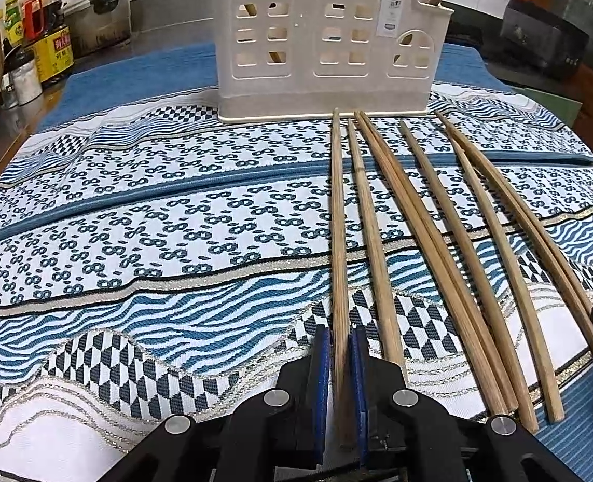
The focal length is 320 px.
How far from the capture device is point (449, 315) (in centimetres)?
13.3

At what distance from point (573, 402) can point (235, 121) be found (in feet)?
0.962

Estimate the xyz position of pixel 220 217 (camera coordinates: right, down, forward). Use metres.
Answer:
(-0.043, -0.013, 0.175)

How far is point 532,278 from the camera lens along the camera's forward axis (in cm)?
14.8

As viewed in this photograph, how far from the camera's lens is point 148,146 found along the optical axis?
0.726ft

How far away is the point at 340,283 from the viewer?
5.58 inches

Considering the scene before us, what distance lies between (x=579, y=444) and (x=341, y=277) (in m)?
0.150

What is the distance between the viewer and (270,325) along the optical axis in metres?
0.132

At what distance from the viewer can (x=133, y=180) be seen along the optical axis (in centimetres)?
19.4

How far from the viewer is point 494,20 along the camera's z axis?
933mm

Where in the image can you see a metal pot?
(102, 17)

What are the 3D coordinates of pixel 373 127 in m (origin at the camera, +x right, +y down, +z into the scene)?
(0.058, -0.089, 0.232)

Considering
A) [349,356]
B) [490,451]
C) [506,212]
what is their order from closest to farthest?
[490,451]
[349,356]
[506,212]

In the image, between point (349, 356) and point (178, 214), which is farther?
point (178, 214)

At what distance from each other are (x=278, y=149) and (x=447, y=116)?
169 millimetres

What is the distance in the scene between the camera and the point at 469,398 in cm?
10.7

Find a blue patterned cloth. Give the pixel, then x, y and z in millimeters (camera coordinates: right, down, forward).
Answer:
(154, 241), at (-78, 0, 163)

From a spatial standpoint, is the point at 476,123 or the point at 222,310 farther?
the point at 476,123

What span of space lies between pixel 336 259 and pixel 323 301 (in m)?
0.022

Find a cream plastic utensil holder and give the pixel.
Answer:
[326,33]
